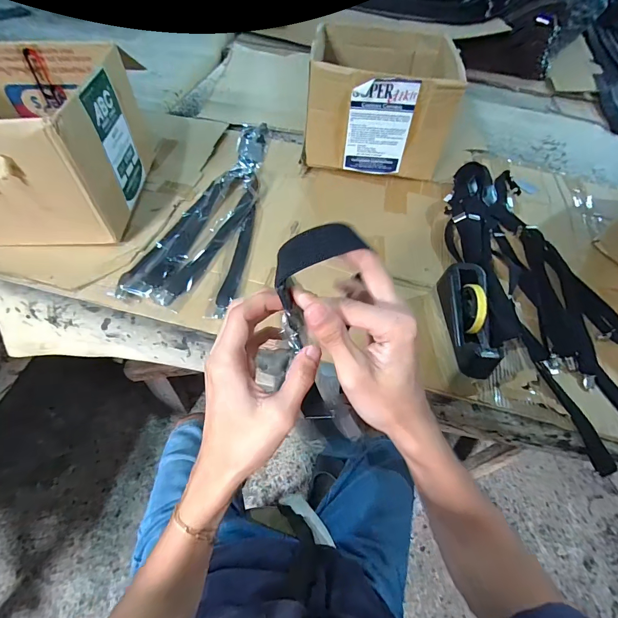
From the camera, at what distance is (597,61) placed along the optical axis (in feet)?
4.458

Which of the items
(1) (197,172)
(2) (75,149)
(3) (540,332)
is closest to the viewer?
(2) (75,149)

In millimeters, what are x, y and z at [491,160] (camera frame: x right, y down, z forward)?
(520, -425, 998)

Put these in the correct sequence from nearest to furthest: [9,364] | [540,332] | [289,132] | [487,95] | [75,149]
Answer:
[75,149] < [540,332] < [9,364] < [289,132] < [487,95]

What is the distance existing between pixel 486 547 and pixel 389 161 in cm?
80.6

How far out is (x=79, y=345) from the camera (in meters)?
0.659

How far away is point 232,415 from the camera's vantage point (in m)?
0.235

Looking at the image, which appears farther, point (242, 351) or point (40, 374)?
point (40, 374)

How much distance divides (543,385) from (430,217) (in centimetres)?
43.3

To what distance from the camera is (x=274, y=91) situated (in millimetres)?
1240

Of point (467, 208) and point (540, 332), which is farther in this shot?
point (467, 208)

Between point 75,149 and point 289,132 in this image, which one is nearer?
point 75,149

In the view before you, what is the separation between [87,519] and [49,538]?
0.103 m

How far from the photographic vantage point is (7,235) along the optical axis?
64.0cm

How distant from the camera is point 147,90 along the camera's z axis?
112.5 centimetres

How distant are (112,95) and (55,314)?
43.3 cm

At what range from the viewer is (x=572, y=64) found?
144.6 cm

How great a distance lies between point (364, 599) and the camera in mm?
438

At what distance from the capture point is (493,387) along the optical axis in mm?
602

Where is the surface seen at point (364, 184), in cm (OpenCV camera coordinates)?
(14.2, -31.8, 89.1)

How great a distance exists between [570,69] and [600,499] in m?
1.691

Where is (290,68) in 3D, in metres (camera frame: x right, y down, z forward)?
(-0.070, -0.928, 1.350)

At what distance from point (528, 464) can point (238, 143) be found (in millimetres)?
1501
